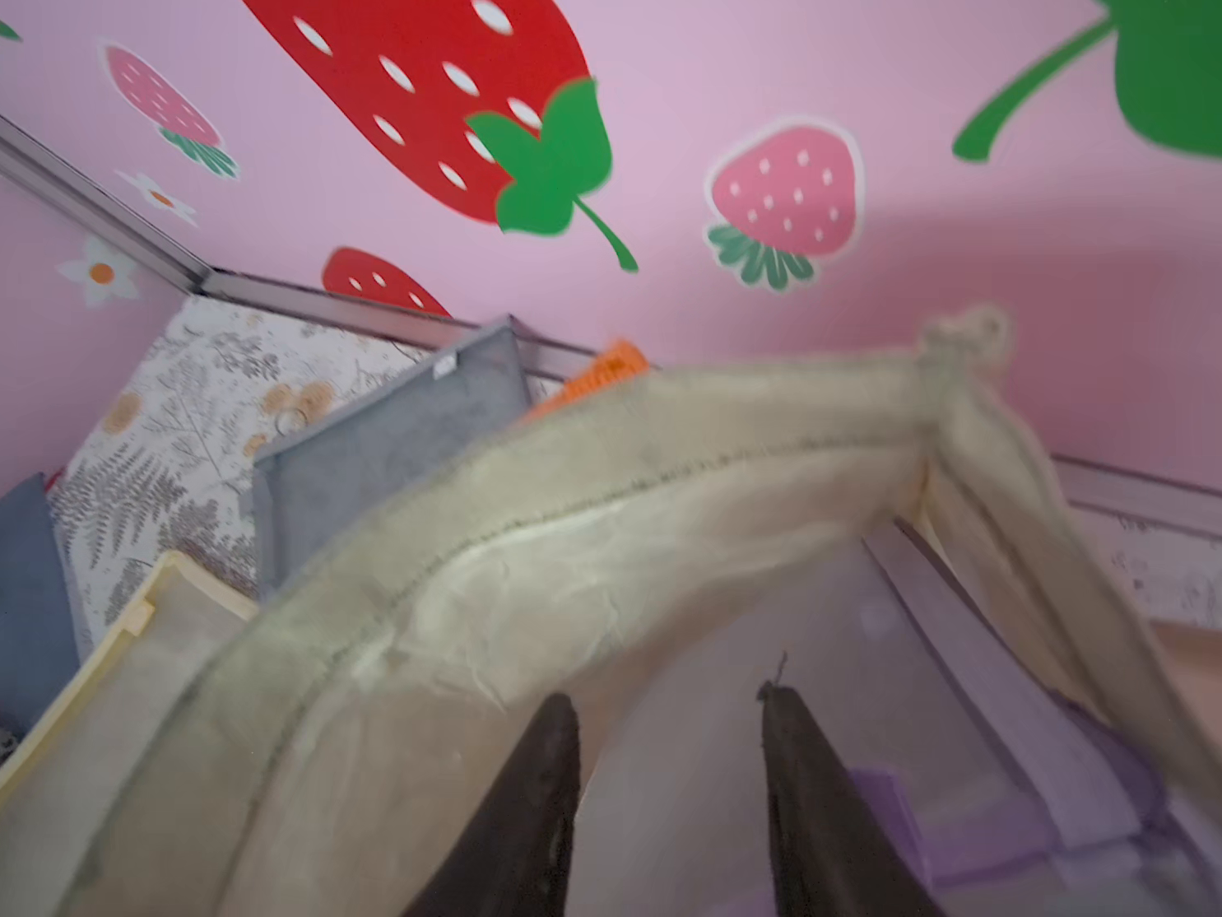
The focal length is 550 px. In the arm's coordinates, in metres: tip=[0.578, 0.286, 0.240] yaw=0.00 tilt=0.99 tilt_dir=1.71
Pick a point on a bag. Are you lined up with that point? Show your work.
Bag: at (322, 819)
Where the gripper would land, going straight down: (757, 740)
Offset right in the image ≈ -0.098 m
Offset up in the image ≈ -0.019 m
Image right, in the arm's axes = (cos(yaw), sin(yaw)) = (cos(0.00), sin(0.00)) = (1.000, 0.000)
Image up, in the arm's axes = (-sin(yaw), cos(yaw)) = (0.000, 1.000)
Move = offset right * image right + offset up * image up = -0.098 * (1.000, 0.000) + (-0.019) * (0.000, 1.000) = (-0.098, -0.019) m
New position = tip + move = (0.578, 0.286) + (-0.098, -0.019) = (0.480, 0.267) m
Length of the move = sqrt((-0.098)^2 + (-0.019)^2) = 0.100 m
Lined up (within 0.02 m)? 0.100 >= 0.02, so no
